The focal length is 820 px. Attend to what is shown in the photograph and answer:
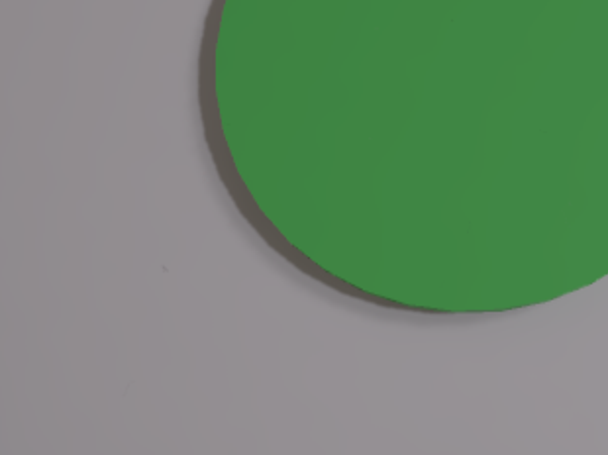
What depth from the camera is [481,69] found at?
161 mm

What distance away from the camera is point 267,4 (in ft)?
0.566

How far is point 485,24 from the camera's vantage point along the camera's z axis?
163 mm

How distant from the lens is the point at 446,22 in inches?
6.48

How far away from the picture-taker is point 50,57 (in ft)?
0.604

